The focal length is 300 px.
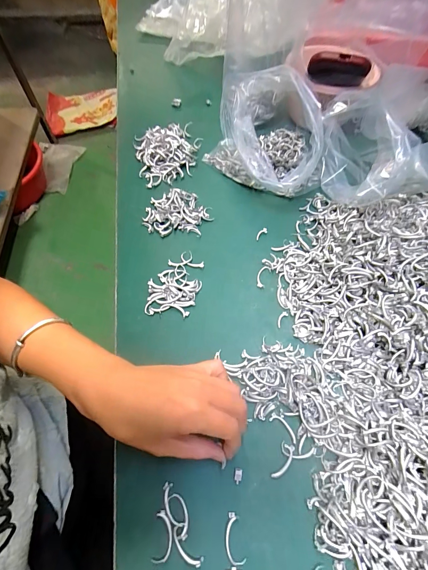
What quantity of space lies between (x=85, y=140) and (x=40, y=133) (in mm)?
253

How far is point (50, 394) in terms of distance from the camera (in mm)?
367

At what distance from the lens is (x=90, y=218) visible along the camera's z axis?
1353 mm

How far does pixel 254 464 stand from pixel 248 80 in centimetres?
45.5

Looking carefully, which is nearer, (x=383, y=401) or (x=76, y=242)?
(x=383, y=401)

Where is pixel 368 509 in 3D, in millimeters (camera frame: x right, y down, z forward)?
(121, 176, 236)

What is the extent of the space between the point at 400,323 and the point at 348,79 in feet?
1.143

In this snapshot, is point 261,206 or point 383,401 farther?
point 261,206

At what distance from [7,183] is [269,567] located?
5.213 ft

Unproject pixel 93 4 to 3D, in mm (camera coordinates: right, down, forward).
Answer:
(-697, -1623, 1741)

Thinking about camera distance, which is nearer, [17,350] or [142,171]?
[17,350]

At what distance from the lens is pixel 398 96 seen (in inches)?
22.31

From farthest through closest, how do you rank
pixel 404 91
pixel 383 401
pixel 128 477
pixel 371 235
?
pixel 404 91, pixel 371 235, pixel 383 401, pixel 128 477

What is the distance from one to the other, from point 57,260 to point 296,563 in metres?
1.304

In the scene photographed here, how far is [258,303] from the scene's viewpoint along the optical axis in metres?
0.350

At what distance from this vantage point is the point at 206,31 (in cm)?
60.3

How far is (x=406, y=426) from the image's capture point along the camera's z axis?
0.847 ft

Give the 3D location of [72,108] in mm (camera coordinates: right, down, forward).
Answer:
(-819, -1026, 1746)

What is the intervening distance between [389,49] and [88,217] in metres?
1.204

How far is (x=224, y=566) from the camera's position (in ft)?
0.737

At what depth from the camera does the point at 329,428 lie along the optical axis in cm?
27.1

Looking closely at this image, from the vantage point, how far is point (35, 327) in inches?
10.88

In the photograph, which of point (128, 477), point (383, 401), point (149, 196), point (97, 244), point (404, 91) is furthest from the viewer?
point (97, 244)
